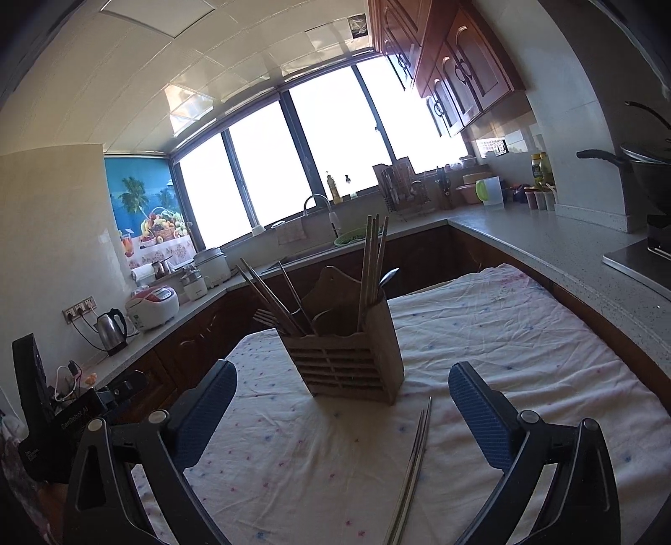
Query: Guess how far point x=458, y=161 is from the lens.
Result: about 164.2 cm
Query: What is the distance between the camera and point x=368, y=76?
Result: about 161.3 cm
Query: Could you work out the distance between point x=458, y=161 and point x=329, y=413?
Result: about 195.1 cm
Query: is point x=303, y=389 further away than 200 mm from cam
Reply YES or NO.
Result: YES
